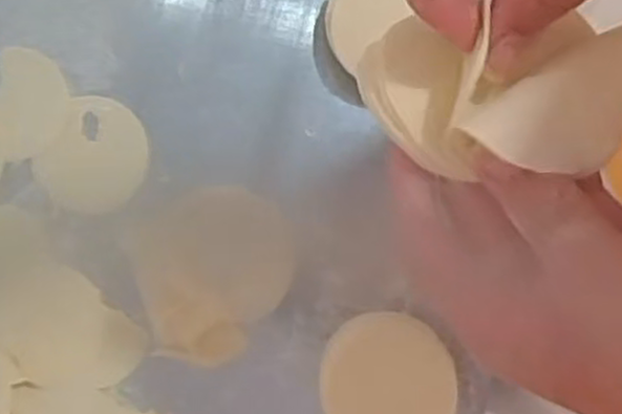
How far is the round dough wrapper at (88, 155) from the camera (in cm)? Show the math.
Opposite edges: (90, 95), (90, 214)
True size: about 8.5 cm
Apparent size = 214 - 95 = 119 px
Focal length: about 800 px
Depth = focal length * true size / apparent size = 800 * 8.5 / 119 = 57.1 cm
